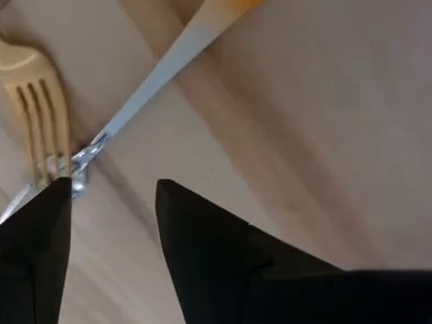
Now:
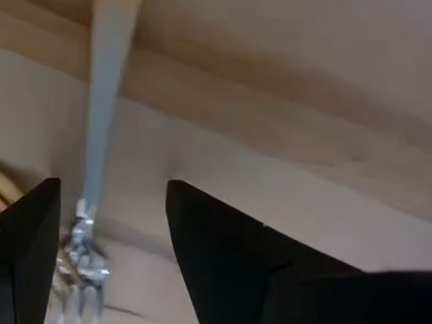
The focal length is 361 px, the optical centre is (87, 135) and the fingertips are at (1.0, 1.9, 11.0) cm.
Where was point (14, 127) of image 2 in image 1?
[88, 55]
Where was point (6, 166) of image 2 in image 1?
[63, 78]
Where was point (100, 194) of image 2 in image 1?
[114, 135]
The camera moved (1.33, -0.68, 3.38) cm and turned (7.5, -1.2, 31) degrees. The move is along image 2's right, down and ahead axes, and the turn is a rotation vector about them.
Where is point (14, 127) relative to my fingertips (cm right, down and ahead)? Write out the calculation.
In image 1: (88, 55)
Lens distortion: small
Corrected for the turn = (88, 55) rotated by (-7.5, 1.2, -31) degrees = (67, 110)
Disparity in x = 67 - 14 = 53 px
Pixels from centre = 67 - 87 = -20 px
Depth = (focal length * move right - pixels from centre * move ahead) / disparity = (361 * 1.33 - (-20) * 3.38) / 53 = (480.13 - (-67.6)) / 53 = 547.73 / 53 = 10.3 cm
Right of the camera = (x - centre x) * depth / focal length = (14 - 87) * 10.3 / 361 = -2.1 cm
Down from the camera = (y - centre y) * depth / focal length = (127 - 135) * 10.3 / 361 = -0.2 cm
From the fingertips = (right, down, depth) - fingertips = (-2.1, -0.2, 10.3) - (1.0, 1.9, 11.0) = (-3.1, -2.1, -0.7) cm
Would the fingertips close on that exact spot? no
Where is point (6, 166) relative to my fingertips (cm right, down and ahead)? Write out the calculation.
In image 1: (63, 78)
Lens distortion: small
Corrected for the turn = (63, 78) rotated by (-7.5, 1.2, -31) degrees = (57, 142)
Disparity in x = 57 - 6 = 51 px
Pixels from centre = 57 - 87 = -30 px
Depth = (focal length * move right - pixels from centre * move ahead) / disparity = (361 * 1.33 - (-30) * 3.38) / 51 = (480.13 - (-101.4)) / 51 = 581.53 / 51 = 11.4 cm
Right of the camera = (x - centre x) * depth / focal length = (6 - 87) * 11.4 / 361 = -2.6 cm
Down from the camera = (y - centre y) * depth / focal length = (166 - 135) * 11.4 / 361 = 1.0 cm
From the fingertips = (right, down, depth) - fingertips = (-2.6, 1.0, 11.4) - (1.0, 1.9, 11.0) = (-3.6, -0.9, 0.4) cm
Would the fingertips close on that exact spot? maybe
